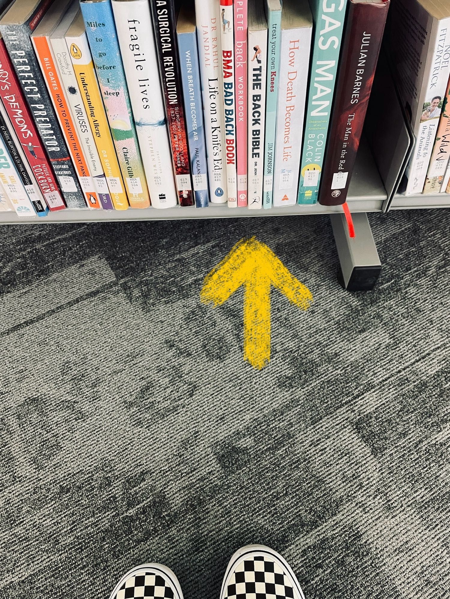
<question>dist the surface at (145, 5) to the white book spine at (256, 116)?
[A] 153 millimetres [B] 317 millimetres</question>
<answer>A</answer>
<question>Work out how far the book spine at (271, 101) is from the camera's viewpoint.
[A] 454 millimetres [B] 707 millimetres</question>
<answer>B</answer>
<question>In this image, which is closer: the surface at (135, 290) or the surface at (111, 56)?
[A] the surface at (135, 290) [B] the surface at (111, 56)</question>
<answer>B</answer>
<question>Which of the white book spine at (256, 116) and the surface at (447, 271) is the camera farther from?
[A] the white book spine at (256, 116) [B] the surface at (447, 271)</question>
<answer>B</answer>
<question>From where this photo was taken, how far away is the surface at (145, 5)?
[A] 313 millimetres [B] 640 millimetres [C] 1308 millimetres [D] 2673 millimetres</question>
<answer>B</answer>
